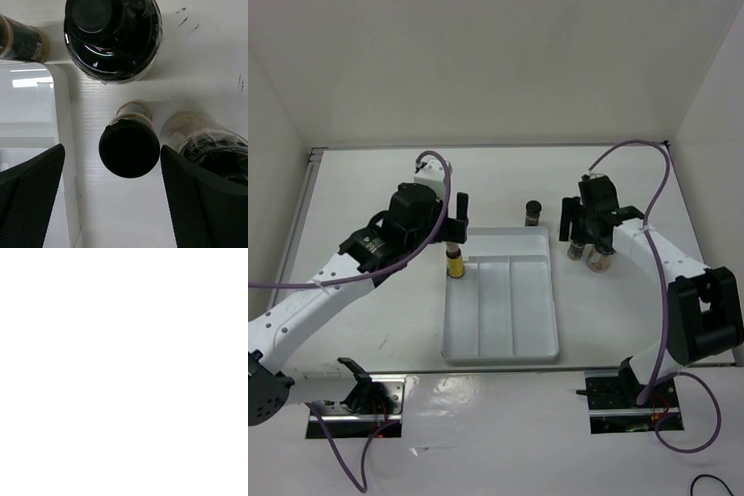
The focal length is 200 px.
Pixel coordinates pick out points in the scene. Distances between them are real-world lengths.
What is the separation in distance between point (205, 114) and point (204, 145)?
10.4 centimetres

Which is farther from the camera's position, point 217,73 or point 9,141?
point 9,141

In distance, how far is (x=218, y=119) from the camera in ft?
0.739

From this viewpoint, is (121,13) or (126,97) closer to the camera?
(121,13)

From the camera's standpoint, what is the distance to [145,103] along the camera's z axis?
0.229m

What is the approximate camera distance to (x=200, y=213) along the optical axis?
0.245 ft

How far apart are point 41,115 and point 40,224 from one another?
15.9 cm

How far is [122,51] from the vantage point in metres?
0.106

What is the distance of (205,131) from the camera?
0.486ft

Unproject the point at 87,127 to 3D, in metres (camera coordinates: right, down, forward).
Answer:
(-0.043, 0.004, 0.241)

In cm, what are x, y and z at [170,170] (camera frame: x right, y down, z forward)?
(2.7, 2.7, 12.0)

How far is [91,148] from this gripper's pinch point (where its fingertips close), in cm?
10.3

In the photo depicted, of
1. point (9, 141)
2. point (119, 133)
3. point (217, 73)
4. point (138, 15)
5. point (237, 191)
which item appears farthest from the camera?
point (9, 141)

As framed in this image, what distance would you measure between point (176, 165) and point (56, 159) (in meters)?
0.076

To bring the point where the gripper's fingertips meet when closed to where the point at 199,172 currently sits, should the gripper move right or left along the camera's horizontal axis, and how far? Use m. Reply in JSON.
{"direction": "right", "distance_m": 0.044}

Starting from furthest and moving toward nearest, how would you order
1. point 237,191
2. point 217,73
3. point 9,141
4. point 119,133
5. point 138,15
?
point 9,141, point 217,73, point 119,133, point 138,15, point 237,191

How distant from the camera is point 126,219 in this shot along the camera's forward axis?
0.266m

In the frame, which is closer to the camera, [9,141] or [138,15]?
[138,15]

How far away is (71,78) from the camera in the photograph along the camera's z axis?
0.754 ft

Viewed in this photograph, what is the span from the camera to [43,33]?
0.220 m

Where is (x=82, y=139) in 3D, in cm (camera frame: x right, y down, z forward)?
(-5.1, 1.8, 24.6)

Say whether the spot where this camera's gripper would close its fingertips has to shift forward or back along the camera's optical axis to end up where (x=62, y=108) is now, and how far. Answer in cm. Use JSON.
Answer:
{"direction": "forward", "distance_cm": 6.5}

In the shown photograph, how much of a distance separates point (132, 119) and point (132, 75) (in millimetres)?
27

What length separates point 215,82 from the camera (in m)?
0.217

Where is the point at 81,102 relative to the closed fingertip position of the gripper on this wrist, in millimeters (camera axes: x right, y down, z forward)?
(-40, -43, 86)

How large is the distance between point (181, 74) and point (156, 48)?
11.1 cm

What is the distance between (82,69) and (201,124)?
0.109 metres
